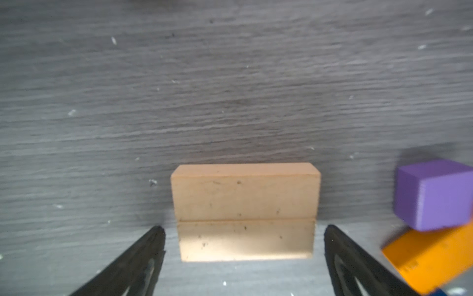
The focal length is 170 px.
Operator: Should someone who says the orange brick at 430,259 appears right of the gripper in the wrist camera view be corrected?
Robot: No
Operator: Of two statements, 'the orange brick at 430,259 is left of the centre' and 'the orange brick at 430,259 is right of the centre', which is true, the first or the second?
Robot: The second
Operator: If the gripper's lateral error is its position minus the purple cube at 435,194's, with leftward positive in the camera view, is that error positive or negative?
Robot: Positive
